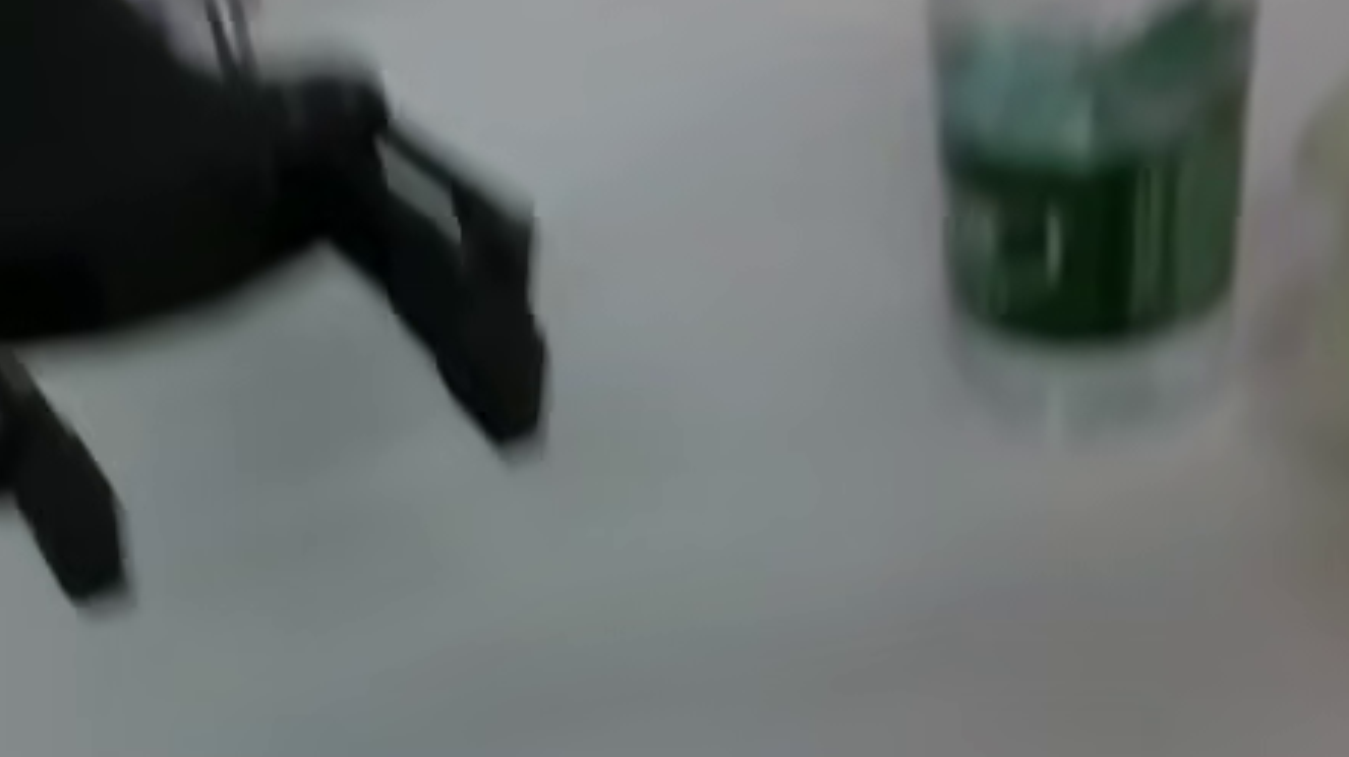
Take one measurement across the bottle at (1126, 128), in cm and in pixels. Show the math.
Actual size ≈ 5.5 cm
Edges: (941, 128), (1243, 128)
Size in the image = 1243 - 941 = 302 px
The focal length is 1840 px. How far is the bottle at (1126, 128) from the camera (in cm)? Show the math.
Depth = focal length * actual size / size in the image = 1840 * 5.5 / 302 = 33.5 cm
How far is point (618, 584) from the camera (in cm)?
42.0
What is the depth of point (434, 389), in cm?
48.4
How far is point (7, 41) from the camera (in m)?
0.348
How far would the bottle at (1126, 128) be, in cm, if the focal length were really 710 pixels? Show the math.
Depth = focal length * actual size / size in the image = 710 * 5.5 / 302 = 12.9 cm
